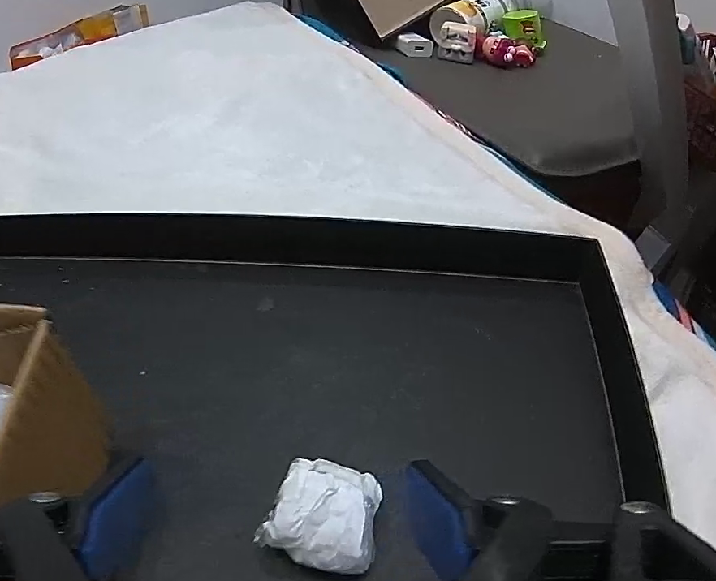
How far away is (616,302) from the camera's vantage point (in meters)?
0.297

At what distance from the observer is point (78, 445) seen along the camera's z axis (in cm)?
20.0

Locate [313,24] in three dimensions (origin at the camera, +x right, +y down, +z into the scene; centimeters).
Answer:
(-4.4, -31.1, 66.0)

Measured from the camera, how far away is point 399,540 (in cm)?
23.9

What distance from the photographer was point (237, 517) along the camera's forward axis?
242 mm

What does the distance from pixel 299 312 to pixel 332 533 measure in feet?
0.451

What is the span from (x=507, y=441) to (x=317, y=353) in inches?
4.14

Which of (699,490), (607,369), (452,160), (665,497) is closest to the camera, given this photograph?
(665,497)

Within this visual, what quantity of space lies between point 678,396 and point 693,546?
9.87 inches

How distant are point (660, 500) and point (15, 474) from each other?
0.246m

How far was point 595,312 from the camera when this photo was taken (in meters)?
0.324

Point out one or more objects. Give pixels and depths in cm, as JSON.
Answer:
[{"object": "wad", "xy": [324, 523], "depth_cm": 21.8}, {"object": "tray", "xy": [259, 227], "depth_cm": 33.4}]

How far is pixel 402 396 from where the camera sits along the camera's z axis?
0.290 metres

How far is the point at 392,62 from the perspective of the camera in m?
0.666

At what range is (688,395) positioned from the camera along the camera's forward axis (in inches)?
11.54

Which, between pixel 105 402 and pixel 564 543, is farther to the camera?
pixel 105 402

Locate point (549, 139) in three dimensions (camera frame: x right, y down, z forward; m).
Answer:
(0.183, -0.142, 0.541)

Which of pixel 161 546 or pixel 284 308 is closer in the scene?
pixel 161 546
